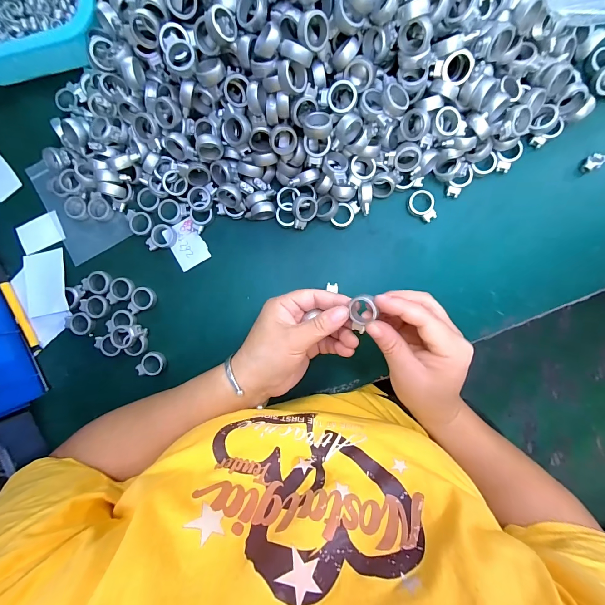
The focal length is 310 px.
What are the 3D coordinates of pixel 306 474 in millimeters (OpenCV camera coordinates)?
(2, 123, 224)

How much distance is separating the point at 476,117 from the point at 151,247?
35.4 centimetres

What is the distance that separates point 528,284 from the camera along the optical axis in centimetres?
33.9

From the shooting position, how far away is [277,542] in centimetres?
17.9

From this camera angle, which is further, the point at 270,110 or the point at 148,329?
the point at 148,329

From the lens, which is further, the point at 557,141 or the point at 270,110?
the point at 557,141

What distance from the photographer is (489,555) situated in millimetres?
172

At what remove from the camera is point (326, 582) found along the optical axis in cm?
16.9

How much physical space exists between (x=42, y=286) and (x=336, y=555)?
1.340 feet

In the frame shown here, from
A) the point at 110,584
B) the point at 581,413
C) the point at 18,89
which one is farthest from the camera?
the point at 581,413

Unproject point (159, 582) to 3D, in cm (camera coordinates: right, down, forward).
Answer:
(-7.0, 13.5, 15.0)

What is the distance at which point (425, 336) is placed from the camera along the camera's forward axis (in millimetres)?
248

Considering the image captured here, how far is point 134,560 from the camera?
0.154m

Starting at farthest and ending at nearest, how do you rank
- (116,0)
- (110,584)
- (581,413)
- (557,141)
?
(581,413) > (557,141) > (116,0) > (110,584)

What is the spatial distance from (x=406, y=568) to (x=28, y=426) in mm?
421

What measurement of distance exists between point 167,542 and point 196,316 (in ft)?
0.758

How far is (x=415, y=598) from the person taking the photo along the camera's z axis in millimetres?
153

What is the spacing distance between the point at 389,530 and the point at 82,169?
433 mm

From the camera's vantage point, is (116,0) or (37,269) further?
(37,269)

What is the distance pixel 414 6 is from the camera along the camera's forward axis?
24.7 centimetres

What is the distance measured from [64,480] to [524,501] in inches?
14.87

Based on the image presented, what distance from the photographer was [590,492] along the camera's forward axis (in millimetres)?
953

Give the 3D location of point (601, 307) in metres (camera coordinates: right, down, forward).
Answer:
(0.899, 0.015, 0.957)
